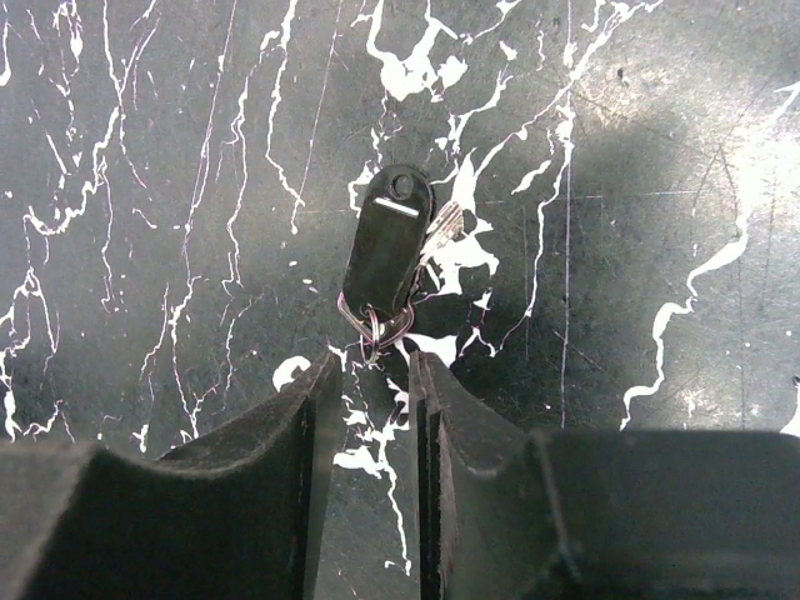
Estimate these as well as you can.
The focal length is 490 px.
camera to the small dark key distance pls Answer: about 14.4 cm
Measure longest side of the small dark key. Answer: about 4.4 cm
